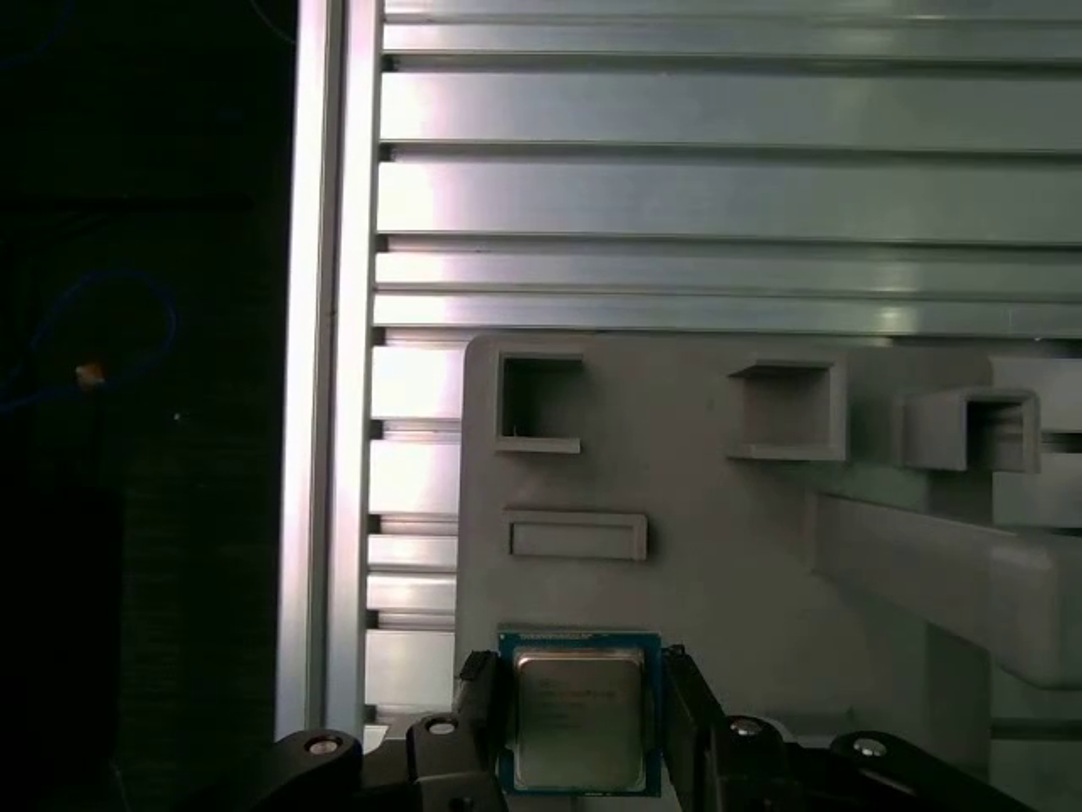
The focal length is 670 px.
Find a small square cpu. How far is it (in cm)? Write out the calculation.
Location: (584, 719)
Opposite edges: (513, 713), (655, 713)
Span in pixels = 655 − 513 = 142 px
Physical span ≈ 3.1 cm
Distance = focal length × physical span ÷ span in pixels = 670 × 3.1 ÷ 142 = 14.6 cm
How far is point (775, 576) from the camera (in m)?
0.27
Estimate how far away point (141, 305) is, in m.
1.17
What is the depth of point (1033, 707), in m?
0.28
